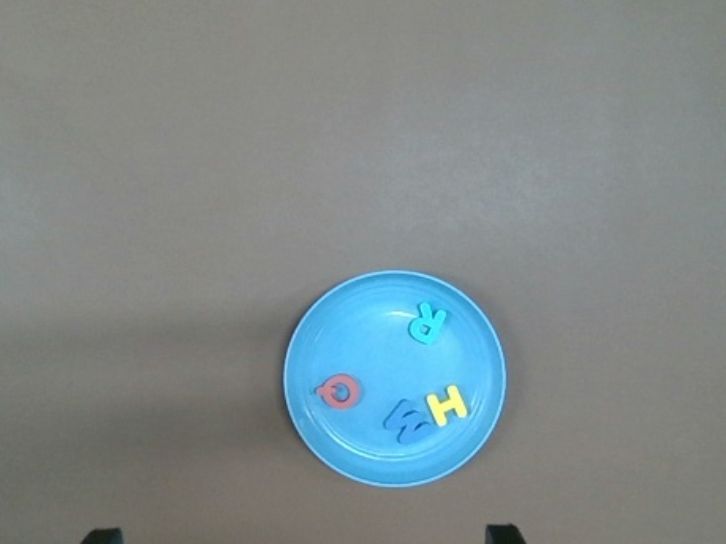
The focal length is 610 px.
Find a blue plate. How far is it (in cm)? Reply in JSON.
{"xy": [394, 369], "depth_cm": 56.4}
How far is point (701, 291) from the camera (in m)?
0.550
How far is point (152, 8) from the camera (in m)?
0.541
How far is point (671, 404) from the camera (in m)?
0.562
